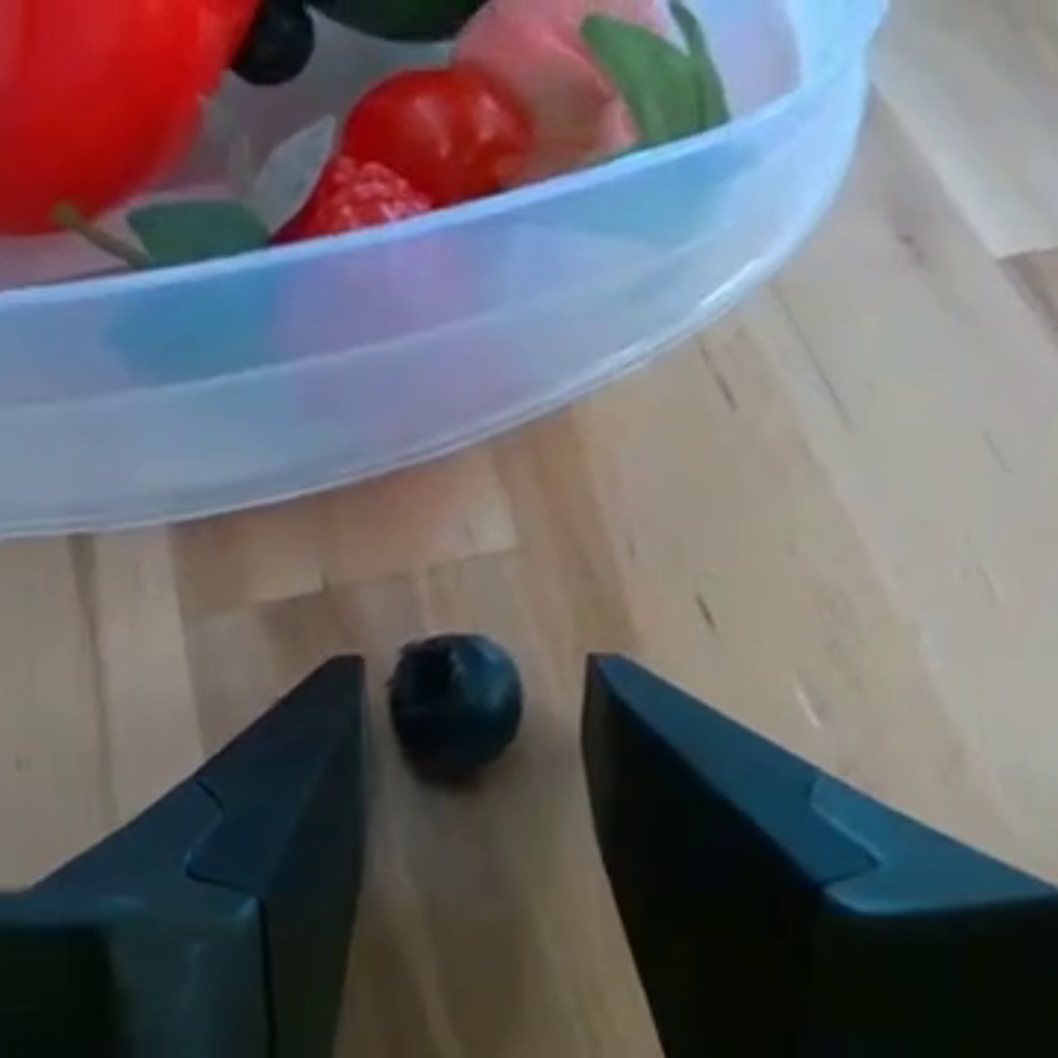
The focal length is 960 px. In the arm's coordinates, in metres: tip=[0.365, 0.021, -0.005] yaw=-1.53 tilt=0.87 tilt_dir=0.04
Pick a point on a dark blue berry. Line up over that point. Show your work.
Dark blue berry: at (456, 706)
Where the gripper would land: (484, 696)
Gap right in the image ≈ -0.004 m
Gap up in the image ≈ -0.002 m
Image right, in the arm's axes = (cos(yaw), sin(yaw)) = (cos(-1.53), sin(-1.53)) = (0.041, -0.999)
Image up, in the arm's axes = (-sin(yaw), cos(yaw)) = (0.999, 0.041)
Move = gap right × image right + gap up × image up = -0.004 × (0.041, -0.999) + (-0.002) × (0.999, 0.041) = (-0.002, 0.004) m
Target = tip + move = (0.365, 0.021) + (-0.002, 0.004) = (0.363, 0.025) m
Distance to move = √((-0.002)² + 0.004²) = 0.004 m
Lined up already (within 0.02 m)? 0.004 < 0.02, so yes
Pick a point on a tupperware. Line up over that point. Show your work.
Tupperware: at (318, 351)
Where the gripper would land: (484, 696)
Gap right in the image ≈ -0.017 m
Gap up in the image ≈ 0.017 m
Image right, in the arm's axes = (cos(yaw), sin(yaw)) = (cos(-1.53), sin(-1.53)) = (0.041, -0.999)
Image up, in the arm's axes = (-sin(yaw), cos(yaw)) = (0.999, 0.041)
Move = gap right × image right + gap up × image up = -0.017 × (0.041, -0.999) + 0.017 × (0.999, 0.041) = (0.016, 0.018) m
Target = tip + move = (0.365, 0.021) + (0.016, 0.018) = (0.381, 0.039) m
Distance to move = √(0.016² + 0.018²) = 0.024 m
Lined up already (within 0.02 m)? 0.024 ≥ 0.02, so no
